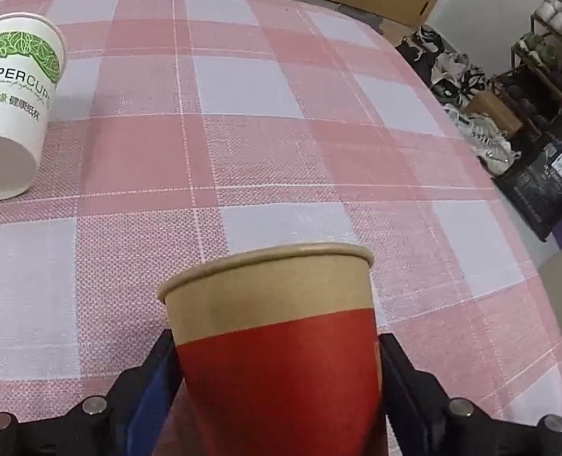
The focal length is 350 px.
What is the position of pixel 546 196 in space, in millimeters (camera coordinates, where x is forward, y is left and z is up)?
(1393, -1349, 188)

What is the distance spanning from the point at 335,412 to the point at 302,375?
0.57 inches

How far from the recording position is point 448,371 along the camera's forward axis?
0.18m

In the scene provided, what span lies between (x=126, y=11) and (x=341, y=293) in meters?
0.38

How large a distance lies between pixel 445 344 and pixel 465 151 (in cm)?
22.7

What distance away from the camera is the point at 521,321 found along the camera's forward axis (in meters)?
0.22

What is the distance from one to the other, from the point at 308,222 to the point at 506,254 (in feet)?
0.61

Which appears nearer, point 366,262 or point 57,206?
point 366,262

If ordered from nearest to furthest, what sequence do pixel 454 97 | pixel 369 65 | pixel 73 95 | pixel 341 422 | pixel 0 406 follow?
pixel 341 422 < pixel 0 406 < pixel 73 95 < pixel 369 65 < pixel 454 97

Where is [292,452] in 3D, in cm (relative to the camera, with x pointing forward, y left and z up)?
(7.8, -0.3, -5.9)

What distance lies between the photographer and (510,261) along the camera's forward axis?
0.25 metres

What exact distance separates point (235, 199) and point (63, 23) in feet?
0.92

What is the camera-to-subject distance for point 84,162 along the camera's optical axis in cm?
18.9

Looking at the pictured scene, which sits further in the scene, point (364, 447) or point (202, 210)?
point (202, 210)

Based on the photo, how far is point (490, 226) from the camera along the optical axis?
27.0 cm

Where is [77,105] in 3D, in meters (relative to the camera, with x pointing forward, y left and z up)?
(0.210, 0.147, 0.092)

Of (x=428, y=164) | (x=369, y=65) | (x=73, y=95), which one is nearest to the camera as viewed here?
(x=73, y=95)

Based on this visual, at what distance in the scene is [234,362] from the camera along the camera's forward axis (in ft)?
0.28

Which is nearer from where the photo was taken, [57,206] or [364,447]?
[364,447]

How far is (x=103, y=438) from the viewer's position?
0.212ft

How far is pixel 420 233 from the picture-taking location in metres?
0.24

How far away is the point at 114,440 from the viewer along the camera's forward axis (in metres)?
0.06

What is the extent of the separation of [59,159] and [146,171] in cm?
5.9
